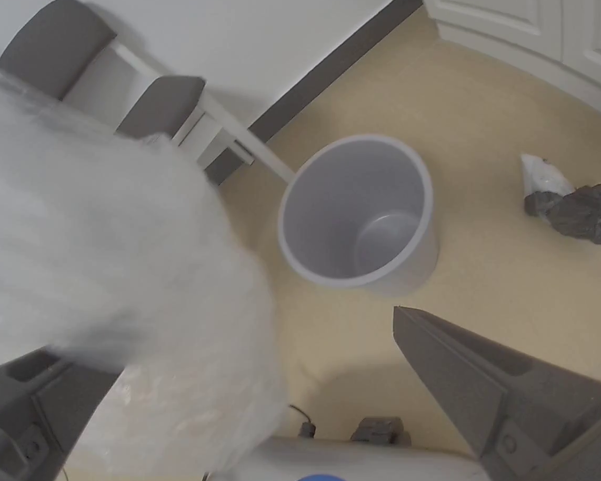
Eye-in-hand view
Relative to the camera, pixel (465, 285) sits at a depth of forty-six centimetres.
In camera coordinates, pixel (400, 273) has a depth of thirty-four centimetres.
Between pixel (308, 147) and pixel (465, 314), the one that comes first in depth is pixel (465, 314).
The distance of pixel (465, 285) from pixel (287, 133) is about seventy centimetres.
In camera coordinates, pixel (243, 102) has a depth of seventy-eight centimetres.
